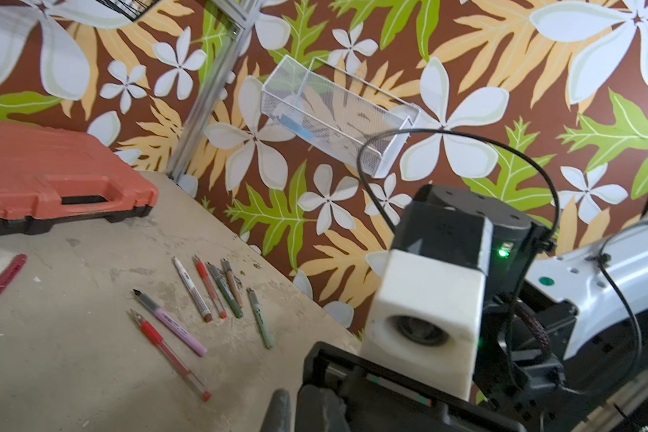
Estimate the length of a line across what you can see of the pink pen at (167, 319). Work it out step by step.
Actual size ≈ 12.1 cm
Edges: (134, 289), (205, 354)
Apparent size = √((205 - 134)² + (354 - 289)²) = 96 px
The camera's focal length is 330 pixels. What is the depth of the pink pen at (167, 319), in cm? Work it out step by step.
Distance = focal length × actual size / apparent size = 330 × 12.1 / 96 = 41.6 cm
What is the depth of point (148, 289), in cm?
44.5
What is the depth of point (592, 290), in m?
0.26
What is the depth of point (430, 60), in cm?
63.4
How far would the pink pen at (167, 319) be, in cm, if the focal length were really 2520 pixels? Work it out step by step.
Distance = focal length × actual size / apparent size = 2520 × 12.1 / 96 = 317.6 cm
